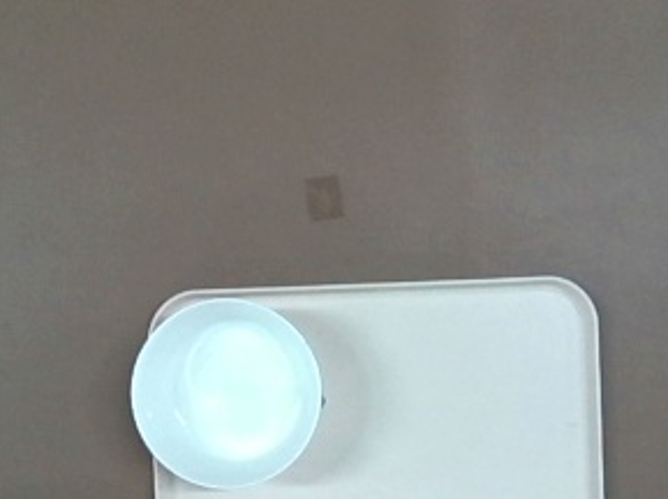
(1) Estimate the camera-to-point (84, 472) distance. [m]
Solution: Roughly 0.606m.
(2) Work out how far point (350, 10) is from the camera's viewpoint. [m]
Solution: 0.635m, roughly.
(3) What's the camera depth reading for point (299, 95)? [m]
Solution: 0.630m, roughly.
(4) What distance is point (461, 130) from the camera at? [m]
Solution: Roughly 0.626m from the viewpoint.
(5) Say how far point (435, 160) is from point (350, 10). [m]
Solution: Just about 0.119m.
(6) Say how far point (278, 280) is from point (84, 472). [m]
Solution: Around 0.187m.
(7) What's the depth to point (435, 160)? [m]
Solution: Depth: 0.624m.
